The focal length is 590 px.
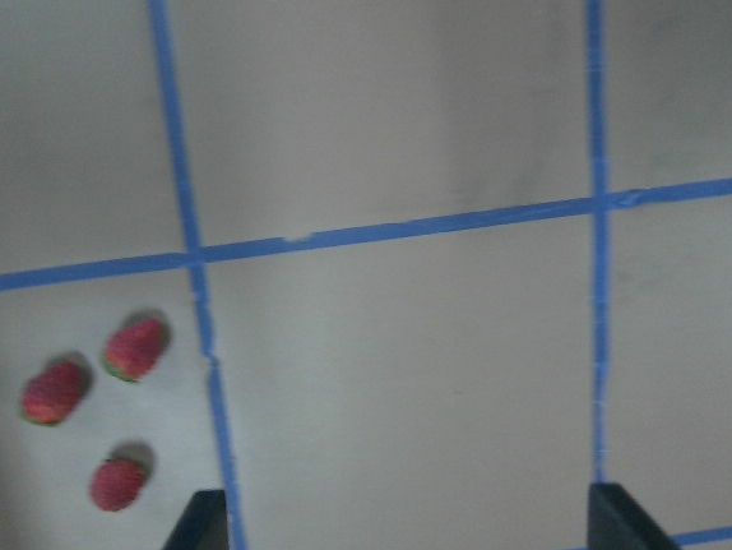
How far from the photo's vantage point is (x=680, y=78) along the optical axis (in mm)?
345

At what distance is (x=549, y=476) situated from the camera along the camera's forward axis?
0.39 meters

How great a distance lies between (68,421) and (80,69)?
8.28 inches

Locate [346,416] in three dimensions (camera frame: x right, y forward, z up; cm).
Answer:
(-1.3, 37.3, -9.0)

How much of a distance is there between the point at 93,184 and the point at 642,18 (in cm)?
32.6

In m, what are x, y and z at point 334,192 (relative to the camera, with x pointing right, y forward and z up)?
(-0.018, 0.347, 0.048)

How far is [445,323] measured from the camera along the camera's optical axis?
0.36 meters

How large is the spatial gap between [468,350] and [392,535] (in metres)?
0.14

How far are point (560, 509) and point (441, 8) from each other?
1.060 ft

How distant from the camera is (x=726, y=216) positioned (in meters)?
0.36

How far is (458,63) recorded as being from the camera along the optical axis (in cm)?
33.7

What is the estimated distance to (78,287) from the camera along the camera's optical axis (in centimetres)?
34.9

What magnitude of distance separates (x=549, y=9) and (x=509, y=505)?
307 millimetres

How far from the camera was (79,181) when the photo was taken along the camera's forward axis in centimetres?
33.8

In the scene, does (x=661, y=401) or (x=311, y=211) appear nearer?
(x=311, y=211)

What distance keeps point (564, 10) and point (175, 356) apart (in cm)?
30.3

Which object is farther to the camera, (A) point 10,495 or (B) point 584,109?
(A) point 10,495

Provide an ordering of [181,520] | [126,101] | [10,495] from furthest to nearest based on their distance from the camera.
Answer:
[10,495] → [126,101] → [181,520]

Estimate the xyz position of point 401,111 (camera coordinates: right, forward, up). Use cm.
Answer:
(2.0, 34.1, 9.3)

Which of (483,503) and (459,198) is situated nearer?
(459,198)

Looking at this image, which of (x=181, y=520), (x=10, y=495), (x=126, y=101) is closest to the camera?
(x=181, y=520)

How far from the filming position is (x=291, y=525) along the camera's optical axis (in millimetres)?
385

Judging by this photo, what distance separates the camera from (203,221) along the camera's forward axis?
0.35m
